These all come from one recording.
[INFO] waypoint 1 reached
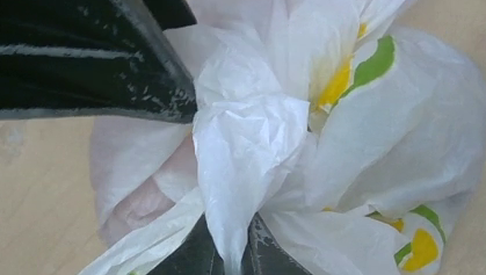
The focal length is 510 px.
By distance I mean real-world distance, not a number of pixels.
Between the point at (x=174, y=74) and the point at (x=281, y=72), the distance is 3.5 centimeters.
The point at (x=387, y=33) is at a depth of 19.3 centimeters.
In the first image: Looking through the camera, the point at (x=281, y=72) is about 16.7 centimeters away.
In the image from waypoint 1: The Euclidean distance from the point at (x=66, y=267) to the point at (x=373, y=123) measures 26.0 centimeters.
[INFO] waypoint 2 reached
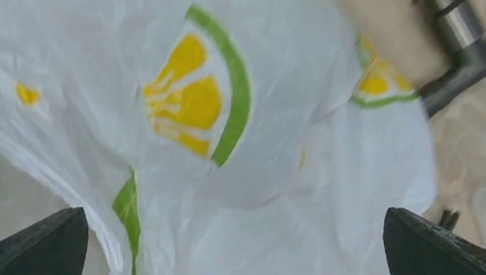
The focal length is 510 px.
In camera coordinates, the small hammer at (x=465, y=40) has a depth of 30.0 centimeters.
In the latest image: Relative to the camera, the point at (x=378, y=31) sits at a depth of 32.0 centimeters.
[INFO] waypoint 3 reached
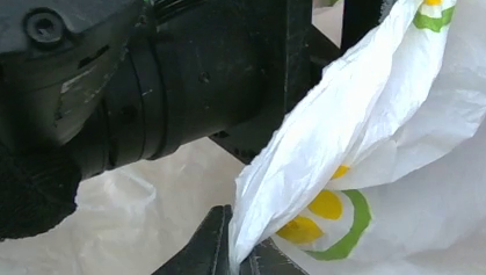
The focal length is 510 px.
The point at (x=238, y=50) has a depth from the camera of 15.4 centimeters.
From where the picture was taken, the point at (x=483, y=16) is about 14.4 centimeters away.
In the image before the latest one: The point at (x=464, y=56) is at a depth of 30.6 centimeters.
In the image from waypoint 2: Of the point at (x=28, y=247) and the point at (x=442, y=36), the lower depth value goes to the point at (x=28, y=247).
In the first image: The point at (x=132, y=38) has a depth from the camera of 14.4 centimeters.
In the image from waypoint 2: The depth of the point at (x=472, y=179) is 33.2 centimeters.
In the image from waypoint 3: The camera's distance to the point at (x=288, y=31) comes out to 14.9 centimeters.
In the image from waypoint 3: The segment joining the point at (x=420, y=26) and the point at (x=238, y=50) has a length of 5.3 centimeters.
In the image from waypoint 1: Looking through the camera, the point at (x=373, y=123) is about 15.8 centimeters away.
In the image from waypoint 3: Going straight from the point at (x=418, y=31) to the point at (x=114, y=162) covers 9.1 centimeters.
